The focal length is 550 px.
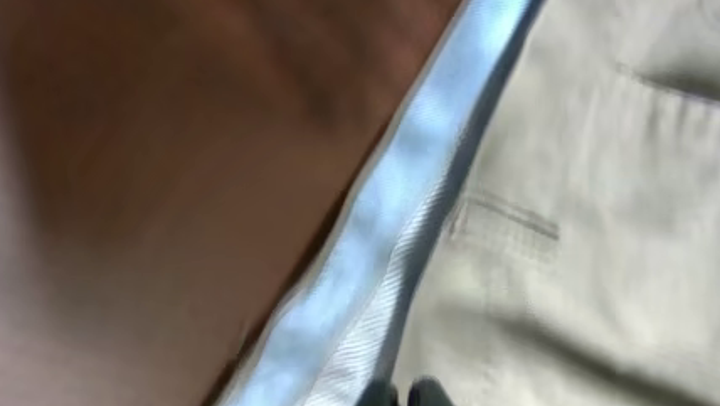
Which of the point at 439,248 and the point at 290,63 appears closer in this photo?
the point at 290,63

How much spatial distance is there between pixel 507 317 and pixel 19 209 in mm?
133

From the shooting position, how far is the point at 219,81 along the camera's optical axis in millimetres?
122

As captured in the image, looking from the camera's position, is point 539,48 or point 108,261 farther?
point 539,48

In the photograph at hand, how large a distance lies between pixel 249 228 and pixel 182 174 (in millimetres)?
20

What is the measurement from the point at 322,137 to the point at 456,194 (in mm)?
42

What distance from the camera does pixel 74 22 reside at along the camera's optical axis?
0.352 ft

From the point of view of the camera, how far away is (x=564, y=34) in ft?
0.524

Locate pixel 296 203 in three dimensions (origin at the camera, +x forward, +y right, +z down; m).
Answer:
(0.137, -0.015, 0.000)

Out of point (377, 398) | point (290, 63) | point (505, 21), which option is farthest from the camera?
point (505, 21)

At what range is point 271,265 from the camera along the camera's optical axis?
138mm

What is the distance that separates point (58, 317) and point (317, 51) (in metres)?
0.081

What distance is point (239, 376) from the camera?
14.2 centimetres

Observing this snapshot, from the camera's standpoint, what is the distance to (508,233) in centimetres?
16.4

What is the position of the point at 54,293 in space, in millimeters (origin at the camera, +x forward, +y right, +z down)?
(117, -63, 19)

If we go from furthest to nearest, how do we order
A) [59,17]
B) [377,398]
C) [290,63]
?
[290,63] → [59,17] → [377,398]

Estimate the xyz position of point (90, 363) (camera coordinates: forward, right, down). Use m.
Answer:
(0.124, -0.059, 0.035)

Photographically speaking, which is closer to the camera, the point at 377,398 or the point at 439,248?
the point at 377,398

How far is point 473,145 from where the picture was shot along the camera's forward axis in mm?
153

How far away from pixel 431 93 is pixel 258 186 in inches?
2.04

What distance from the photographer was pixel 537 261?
0.173m

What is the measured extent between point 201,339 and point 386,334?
0.159 ft

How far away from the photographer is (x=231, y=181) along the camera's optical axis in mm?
129
